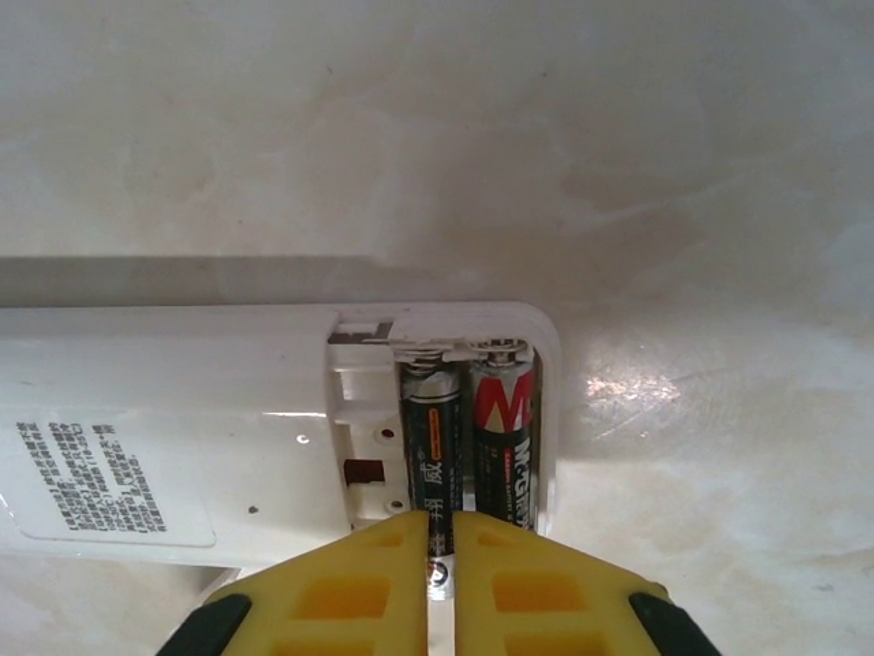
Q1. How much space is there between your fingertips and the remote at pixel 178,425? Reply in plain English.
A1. The distance separating the remote at pixel 178,425 from the fingertips is 0.048 m.

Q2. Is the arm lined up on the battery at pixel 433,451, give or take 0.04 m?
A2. Yes

